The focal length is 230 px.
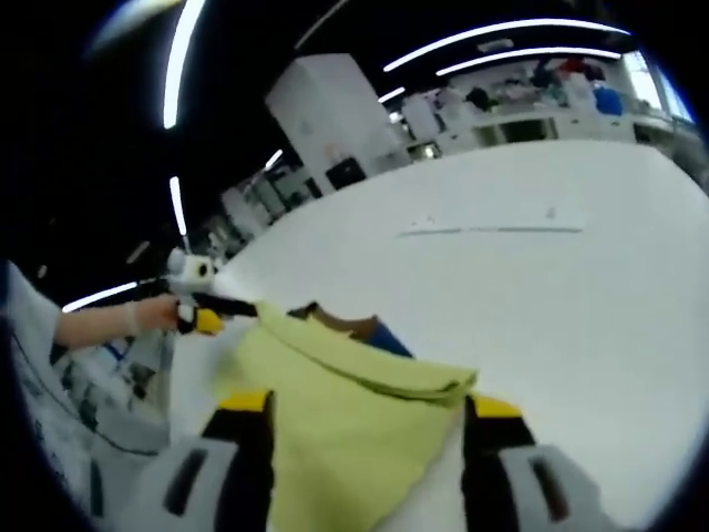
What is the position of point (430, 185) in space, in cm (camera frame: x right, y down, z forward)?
(17.0, -26.5, 54.9)

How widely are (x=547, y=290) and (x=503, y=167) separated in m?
0.427

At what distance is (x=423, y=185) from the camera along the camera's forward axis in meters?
0.570

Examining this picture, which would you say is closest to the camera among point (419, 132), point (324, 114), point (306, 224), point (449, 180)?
point (449, 180)

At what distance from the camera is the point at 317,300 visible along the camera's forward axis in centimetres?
35.5

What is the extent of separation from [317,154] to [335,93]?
887 millimetres

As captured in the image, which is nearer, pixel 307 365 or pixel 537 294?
pixel 537 294

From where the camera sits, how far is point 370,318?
24.8 cm

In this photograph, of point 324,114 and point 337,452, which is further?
point 324,114

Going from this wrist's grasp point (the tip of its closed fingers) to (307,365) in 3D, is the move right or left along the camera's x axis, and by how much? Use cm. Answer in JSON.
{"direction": "left", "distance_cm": 7.4}

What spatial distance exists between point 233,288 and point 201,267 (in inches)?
19.05

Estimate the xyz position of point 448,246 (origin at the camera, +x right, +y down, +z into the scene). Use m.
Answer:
(0.112, -0.055, 0.298)

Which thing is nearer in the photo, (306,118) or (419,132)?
(419,132)

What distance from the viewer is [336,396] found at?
187mm

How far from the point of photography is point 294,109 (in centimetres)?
228.1

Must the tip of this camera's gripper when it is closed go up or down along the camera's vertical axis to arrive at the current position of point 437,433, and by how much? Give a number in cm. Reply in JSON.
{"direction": "down", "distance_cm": 4.0}

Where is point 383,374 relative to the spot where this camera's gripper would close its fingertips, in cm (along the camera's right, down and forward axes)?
(0.4, 1.4, 4.9)

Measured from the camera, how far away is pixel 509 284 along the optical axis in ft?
0.640

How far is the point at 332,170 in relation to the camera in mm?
2486

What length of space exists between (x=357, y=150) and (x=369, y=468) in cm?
287.2

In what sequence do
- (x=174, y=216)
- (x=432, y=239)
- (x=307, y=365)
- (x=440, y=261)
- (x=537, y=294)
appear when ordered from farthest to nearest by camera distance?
1. (x=174, y=216)
2. (x=432, y=239)
3. (x=440, y=261)
4. (x=307, y=365)
5. (x=537, y=294)

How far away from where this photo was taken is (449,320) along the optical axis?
203mm

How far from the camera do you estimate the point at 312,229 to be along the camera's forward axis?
2.584 ft

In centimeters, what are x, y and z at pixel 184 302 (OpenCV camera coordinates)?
(-30.5, 2.5, 30.6)

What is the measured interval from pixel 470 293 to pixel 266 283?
0.517m

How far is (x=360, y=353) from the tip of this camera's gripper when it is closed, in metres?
0.079

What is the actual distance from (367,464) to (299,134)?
3.402 m
